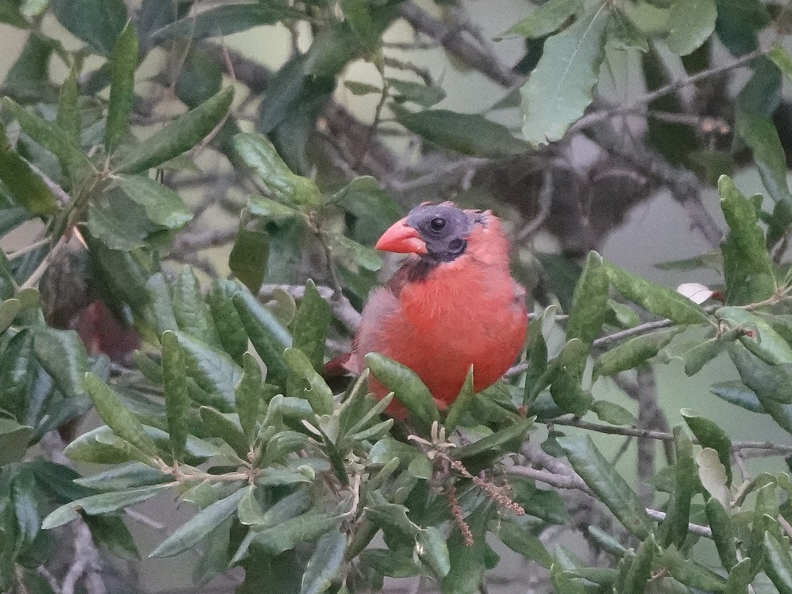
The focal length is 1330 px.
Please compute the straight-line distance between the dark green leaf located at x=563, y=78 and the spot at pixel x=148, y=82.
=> About 9.8 inches.
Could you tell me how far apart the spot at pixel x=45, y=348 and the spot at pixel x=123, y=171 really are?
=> About 3.1 inches.
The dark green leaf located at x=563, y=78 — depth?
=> About 22.1 inches.
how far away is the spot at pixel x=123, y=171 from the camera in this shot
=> About 21.1 inches.
